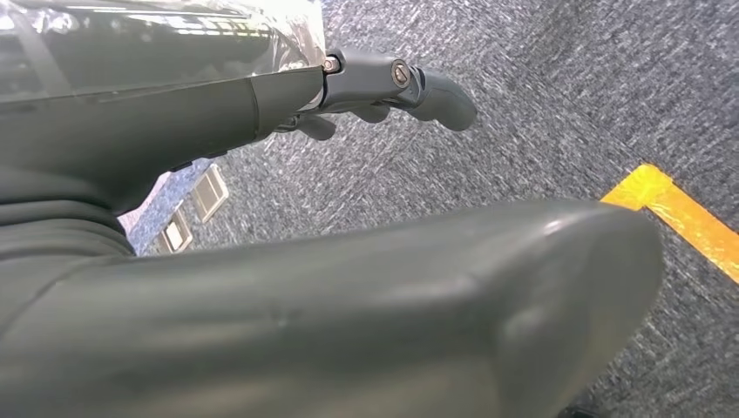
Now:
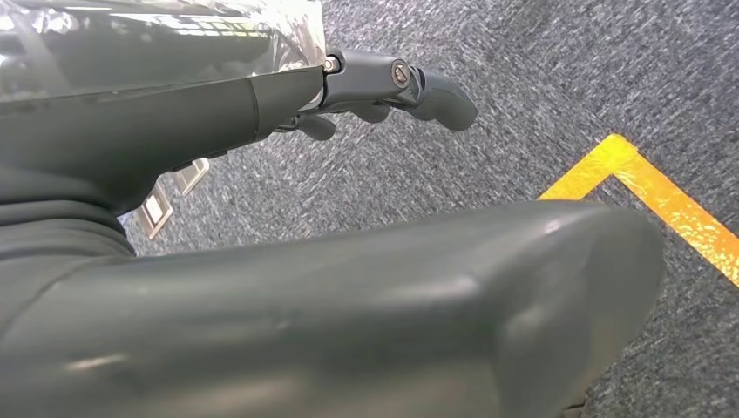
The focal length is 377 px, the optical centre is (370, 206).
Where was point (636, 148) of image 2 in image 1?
[671, 179]
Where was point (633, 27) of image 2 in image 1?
[663, 53]
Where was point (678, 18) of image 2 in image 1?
[711, 44]
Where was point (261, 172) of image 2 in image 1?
[279, 201]
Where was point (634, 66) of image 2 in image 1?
[666, 93]
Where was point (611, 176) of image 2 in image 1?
[644, 208]
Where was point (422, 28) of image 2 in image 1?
[441, 57]
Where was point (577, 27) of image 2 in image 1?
[602, 54]
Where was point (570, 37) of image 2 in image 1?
[595, 64]
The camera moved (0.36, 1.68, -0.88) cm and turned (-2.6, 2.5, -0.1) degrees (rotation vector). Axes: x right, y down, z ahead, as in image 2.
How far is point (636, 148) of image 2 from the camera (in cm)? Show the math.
Match in image 1: (671, 179)
Lens distortion: small
With the camera's turn undone = (671, 179) rotated by (2.6, -2.5, 0.1) degrees = (646, 163)
Disparity in y = 163 - 148 = 15 px
Pixels from centre = 163 - 206 = -43 px
Depth = (focal length · move down - pixels from centre · move ahead) / disparity = (377 · 1.68 - (-43) · (-0.88)) / 15 = (633.36 - 37.84) / 15 = 595.52 / 15 = 39.7 cm
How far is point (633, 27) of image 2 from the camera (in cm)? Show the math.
Match in image 1: (663, 53)
Lens distortion: small
With the camera's turn undone = (663, 53) rotated by (2.6, -2.5, 0.1) degrees = (643, 39)
Disparity in y = 39 - 27 = 12 px
Pixels from centre = 39 - 206 = -167 px
Depth = (focal length · move down - pixels from centre · move ahead) / disparity = (377 · 1.68 - (-167) · (-0.88)) / 12 = (633.36 - 146.96) / 12 = 486.4 / 12 = 40.5 cm
